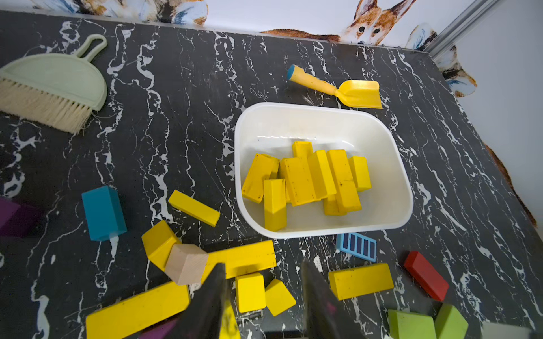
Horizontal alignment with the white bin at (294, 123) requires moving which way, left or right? right
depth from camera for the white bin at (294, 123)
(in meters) 0.287 m
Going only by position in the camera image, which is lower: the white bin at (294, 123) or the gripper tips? the gripper tips
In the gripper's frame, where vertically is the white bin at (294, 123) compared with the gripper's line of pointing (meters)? 0.011 m up
